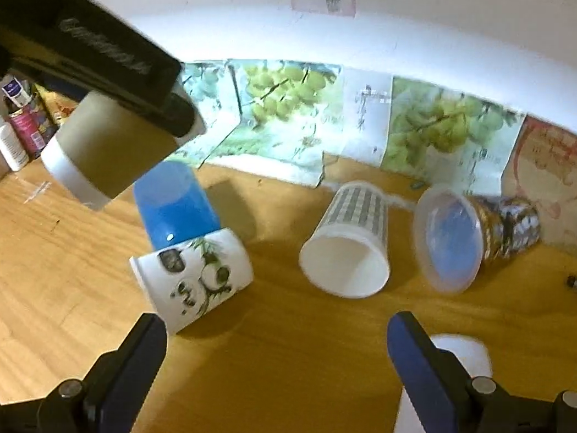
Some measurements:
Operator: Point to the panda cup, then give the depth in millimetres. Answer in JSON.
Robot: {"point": [191, 278], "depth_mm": 242}
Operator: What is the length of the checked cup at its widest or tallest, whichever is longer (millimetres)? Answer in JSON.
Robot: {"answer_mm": 100}
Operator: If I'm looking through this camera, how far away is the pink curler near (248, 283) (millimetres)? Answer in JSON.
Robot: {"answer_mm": null}
